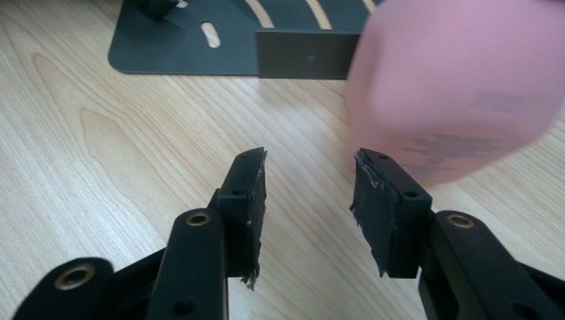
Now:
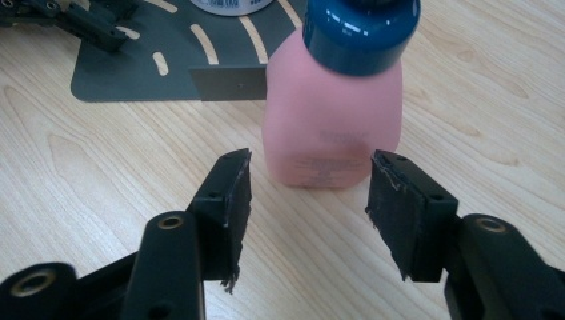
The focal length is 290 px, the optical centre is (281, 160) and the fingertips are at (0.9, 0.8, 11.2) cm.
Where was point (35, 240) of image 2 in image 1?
[60, 232]
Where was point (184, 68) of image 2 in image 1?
[239, 39]
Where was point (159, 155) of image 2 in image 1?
[209, 137]
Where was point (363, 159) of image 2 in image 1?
[504, 140]
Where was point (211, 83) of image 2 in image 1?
[277, 53]
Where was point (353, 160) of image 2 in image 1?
[494, 140]
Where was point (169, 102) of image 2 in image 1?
[221, 77]
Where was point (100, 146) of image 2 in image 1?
[140, 124]
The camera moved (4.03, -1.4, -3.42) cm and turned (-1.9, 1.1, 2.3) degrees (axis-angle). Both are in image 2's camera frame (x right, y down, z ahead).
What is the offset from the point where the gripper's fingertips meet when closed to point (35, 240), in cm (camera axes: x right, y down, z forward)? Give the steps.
In image 1: (60, 232)
Lens distortion: small
With the camera's turn undone = (60, 232) rotated by (1.9, -1.1, -2.3) degrees = (56, 232)
Parallax in x = 56 - 35 = 21 px
Pixels from centre = 56 - 281 = -225 px
Depth = (focal length · move right - pixels from centre · move ahead) / parallax = (290 · 4.03 - (-225) · (-3.42)) / 21 = (1168.7 - 769.5) / 21 = 399.2 / 21 = 19.0 cm
Right of the camera ≈ -16.3 cm
Down from the camera ≈ 5.3 cm
Offset = (right, down, depth) - fingertips = (-16.3, 5.3, 19.0) - (0.9, 0.8, 11.2) = (-17.2, 4.5, 7.8) cm
Would the fingertips close on that exact spot? no
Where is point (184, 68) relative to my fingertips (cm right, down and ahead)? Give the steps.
In image 1: (239, 39)
Lens distortion: small
With the camera's turn undone = (239, 39) rotated by (1.9, -1.1, -2.3) degrees = (228, 29)
Parallax in x = 228 - 184 = 44 px
Pixels from centre = 228 - 281 = -53 px
Depth = (focal length · move right - pixels from centre · move ahead) / parallax = (290 · 4.03 - (-53) · (-3.42)) / 44 = (1168.7 - 181.26) / 44 = 987.44 / 44 = 22.4 cm
Right of the camera = (x - centre x) · depth / focal length = (184 - 281) · 22.4 / 290 = -7.5 cm
Down from the camera = (y - centre y) · depth / focal length = (68 - 160) · 22.4 / 290 = -7.1 cm
Offset = (right, down, depth) - fingertips = (-7.5, -7.1, 22.4) - (0.9, 0.8, 11.2) = (-8.4, -7.9, 11.2) cm
Would the fingertips close on that exact spot? no
